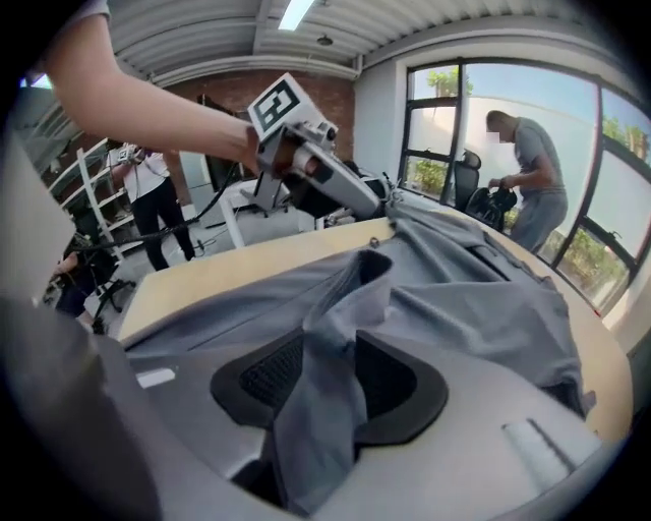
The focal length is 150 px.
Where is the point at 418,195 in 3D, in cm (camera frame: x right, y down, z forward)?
(139.5, -98.2, 212.6)

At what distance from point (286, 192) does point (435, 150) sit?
2.628 m

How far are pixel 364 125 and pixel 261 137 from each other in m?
3.301

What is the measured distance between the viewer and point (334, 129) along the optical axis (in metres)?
0.154

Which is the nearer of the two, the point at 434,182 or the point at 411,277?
the point at 411,277

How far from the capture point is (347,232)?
0.304 meters

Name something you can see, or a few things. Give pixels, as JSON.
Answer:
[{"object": "garment", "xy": [345, 306]}, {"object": "person", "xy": [529, 173]}]

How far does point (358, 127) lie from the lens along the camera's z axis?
2453mm

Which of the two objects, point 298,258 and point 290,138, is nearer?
point 290,138

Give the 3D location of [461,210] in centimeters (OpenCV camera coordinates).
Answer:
(116.0, -42.4, 107.9)

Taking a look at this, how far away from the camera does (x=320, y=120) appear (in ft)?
0.476

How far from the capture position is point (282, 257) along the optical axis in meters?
0.235

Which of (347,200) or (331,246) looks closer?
(347,200)

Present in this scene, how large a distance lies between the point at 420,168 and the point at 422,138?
46.6 centimetres

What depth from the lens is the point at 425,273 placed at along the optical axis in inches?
8.34

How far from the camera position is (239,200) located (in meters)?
2.333

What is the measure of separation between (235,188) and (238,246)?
42.9cm

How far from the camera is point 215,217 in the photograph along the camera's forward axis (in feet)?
6.716
